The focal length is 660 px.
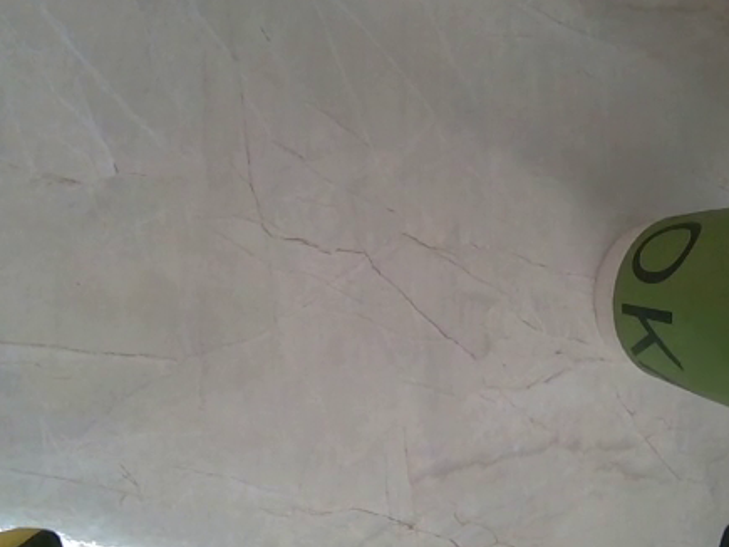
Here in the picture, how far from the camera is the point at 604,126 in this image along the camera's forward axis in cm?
26.0

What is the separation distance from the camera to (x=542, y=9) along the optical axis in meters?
0.247

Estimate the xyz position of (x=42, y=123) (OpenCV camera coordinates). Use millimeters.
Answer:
(-91, -42, 190)

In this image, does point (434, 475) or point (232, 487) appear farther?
point (434, 475)

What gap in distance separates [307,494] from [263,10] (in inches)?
6.25

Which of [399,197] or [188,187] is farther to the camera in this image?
[399,197]

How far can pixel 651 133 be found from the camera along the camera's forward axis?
26.9 centimetres

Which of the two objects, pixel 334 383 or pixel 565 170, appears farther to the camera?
pixel 565 170

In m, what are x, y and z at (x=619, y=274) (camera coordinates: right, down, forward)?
(0.100, 0.000, 0.254)

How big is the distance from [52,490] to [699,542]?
10.88 inches

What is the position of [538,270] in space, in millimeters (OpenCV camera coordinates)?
(68, -1, 253)

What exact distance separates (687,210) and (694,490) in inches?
5.04

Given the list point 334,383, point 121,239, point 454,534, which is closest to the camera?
point 121,239

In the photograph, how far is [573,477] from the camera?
0.871 feet

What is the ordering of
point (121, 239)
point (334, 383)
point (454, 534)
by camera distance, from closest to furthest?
point (121, 239) → point (334, 383) → point (454, 534)

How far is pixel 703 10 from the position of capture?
0.275 metres

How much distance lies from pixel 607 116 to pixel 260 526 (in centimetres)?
20.2

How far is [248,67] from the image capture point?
0.689ft

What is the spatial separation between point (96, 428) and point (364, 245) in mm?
103

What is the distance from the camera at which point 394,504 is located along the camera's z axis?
23.6 cm

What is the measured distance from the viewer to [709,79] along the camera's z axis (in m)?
0.279

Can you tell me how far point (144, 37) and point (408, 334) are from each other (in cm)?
12.6

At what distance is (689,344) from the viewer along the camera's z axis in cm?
21.1
